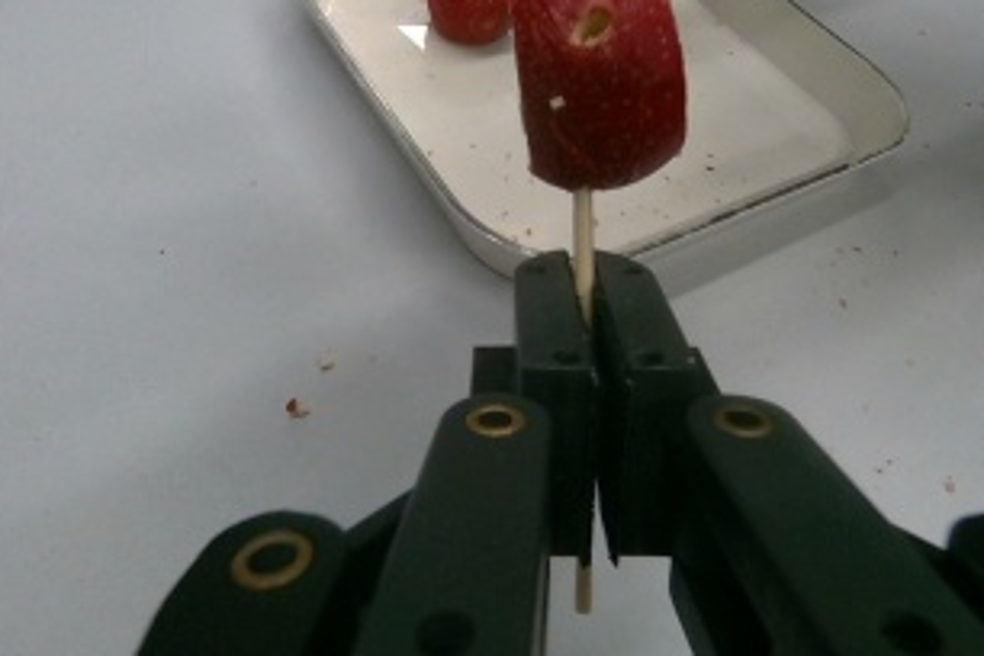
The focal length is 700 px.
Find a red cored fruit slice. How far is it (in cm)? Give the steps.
Pixel: (596, 36)
Edge pixels: (517, 76), (680, 58)
Size in pixels = √((680 − 517)² + (76 − 58)²) = 164 px
True size ≈ 1.9 cm
Distance from the camera = focal length × true size ÷ size in pixels = 700 × 1.9 ÷ 164 = 8.1 cm
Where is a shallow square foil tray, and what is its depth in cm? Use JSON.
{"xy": [795, 107], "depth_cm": 22.2}
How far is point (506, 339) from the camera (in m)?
0.152
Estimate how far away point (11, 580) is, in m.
0.108
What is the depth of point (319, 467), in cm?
12.8
